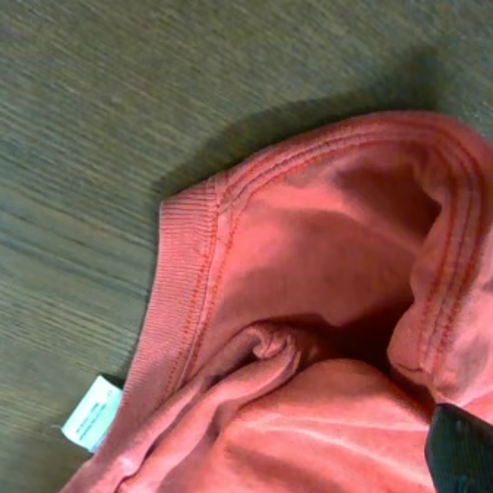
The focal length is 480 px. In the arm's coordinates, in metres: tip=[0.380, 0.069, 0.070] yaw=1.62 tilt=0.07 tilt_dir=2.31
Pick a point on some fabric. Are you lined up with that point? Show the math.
Fabric: pixel (351, 307)
Spot straight below the gripper: (188, 280)
Error right in the picture ≈ 0.055 m
Error up in the picture ≈ -0.007 m
Picture right, in the arm's axes = (cos(yaw), sin(yaw)) = (cos(1.62), sin(1.62)) = (-0.049, 0.999)
Picture up, in the arm's axes = (-sin(yaw), cos(yaw)) = (-0.999, -0.049)
Move = error right · picture right + error up · picture up = 0.055 · (-0.049, 0.999) + (-0.007) · (-0.999, -0.049) = (0.004, 0.055) m
New position = tip + move = (0.380, 0.069) + (0.004, 0.055) = (0.384, 0.124) m
Distance to move = √(0.004² + 0.055²) = 0.055 m
Lined up (within 0.02 m)? 0.055 ≥ 0.02, so no
